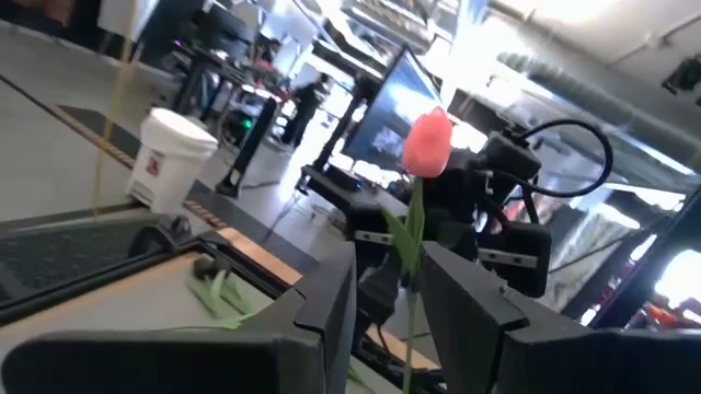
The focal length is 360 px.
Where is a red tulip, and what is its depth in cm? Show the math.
Location: (427, 143)
Edges: (418, 176), (440, 108)
Size in pixels = sqrt((440 - 418)^2 + (176 - 108)^2) = 71 px
Actual size ≈ 5.0 cm
Distance = focal length * actual size / size in pixels = 360 * 5.0 / 71 = 25.4 cm
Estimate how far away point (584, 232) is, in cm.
411.8
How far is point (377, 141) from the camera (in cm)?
137.4
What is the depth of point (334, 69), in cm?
523.4
